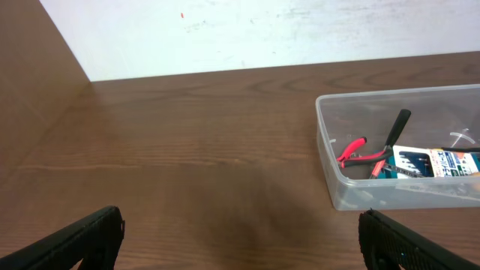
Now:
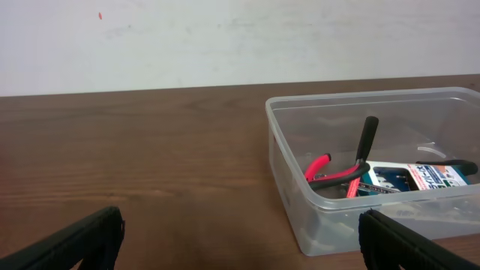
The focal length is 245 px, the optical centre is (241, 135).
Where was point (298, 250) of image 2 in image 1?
[331, 206]
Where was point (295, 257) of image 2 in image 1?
[329, 210]
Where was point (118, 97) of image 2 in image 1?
[196, 79]
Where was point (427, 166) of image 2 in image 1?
[448, 153]
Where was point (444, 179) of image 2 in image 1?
[458, 164]
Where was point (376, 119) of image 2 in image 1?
[409, 112]
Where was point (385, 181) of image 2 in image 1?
[408, 162]
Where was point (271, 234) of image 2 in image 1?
[314, 194]
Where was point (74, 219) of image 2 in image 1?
[187, 175]
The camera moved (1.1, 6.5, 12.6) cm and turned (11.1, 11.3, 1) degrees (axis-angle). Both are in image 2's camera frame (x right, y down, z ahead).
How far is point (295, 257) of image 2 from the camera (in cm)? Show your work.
Same point in image 1: (329, 210)
Lens distortion: small
Corrected for the turn = (329, 210) rotated by (-11.1, -11.3, -1) degrees = (284, 259)
Shift in x = 284 − 295 = -11 px
Pixels from centre = 284 − 241 = 43 px
Depth = (focal length × move right − pixels from centre × move ahead) / shift = (245 × 1.1 − 43 × 12.6) / (-11) = (269.5 − 541.8) / (-11) = -272.3 / (-11) = 24.8 cm
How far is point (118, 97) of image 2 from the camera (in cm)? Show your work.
Same point in image 1: (196, 79)
Lens distortion: small
Corrected for the turn = (196, 79) rotated by (-11.1, -11.3, -1) degrees = (145, 127)
Shift in y = 127 − 97 = 30 px
Pixels from centre = 127 − 135 = -8 px
Depth = (focal length × move down − pixels from centre × move ahead) / shift = (245 × 6.5 − (-8) × 12.6) / 30 = (1592.5 − (-100.8)) / 30 = 1693.3 / 30 = 56.4 cm
